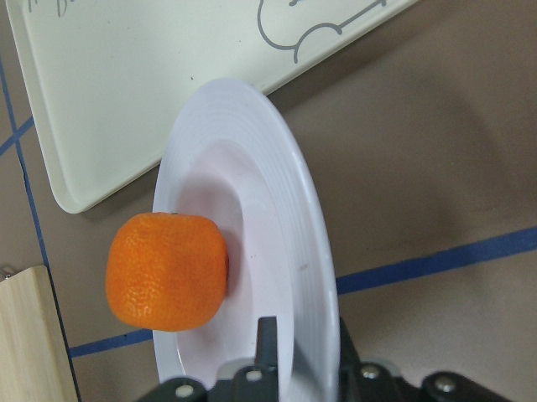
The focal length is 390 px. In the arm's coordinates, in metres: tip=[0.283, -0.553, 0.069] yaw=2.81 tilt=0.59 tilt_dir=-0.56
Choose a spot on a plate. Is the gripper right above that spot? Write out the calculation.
Plate: at (233, 169)
Spot straight below the gripper: (360, 304)
Offset right in the picture ≈ -0.045 m
Offset up in the picture ≈ 0.075 m
Picture right, in the arm's axes = (cos(yaw), sin(yaw)) = (cos(2.81), sin(2.81)) = (-0.946, 0.326)
Picture up, in the arm's axes = (-sin(yaw), cos(yaw)) = (-0.326, -0.946)
Move = offset right × picture right + offset up × picture up = -0.045 × (-0.946, 0.326) + 0.075 × (-0.326, -0.946) = (0.018, -0.086) m
New position = tip + move = (0.283, -0.553) + (0.018, -0.086) = (0.301, -0.639) m
Length of the move = √(0.018² + (-0.086)²) = 0.088 m
Lined up (within 0.02 m)? 0.088 ≥ 0.02, so no
